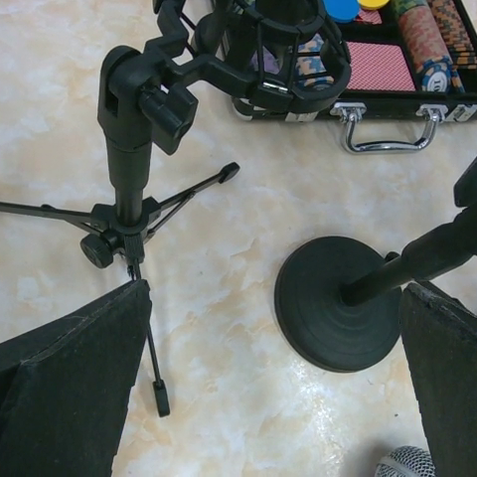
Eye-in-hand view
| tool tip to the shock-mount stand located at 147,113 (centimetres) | 7.5 |
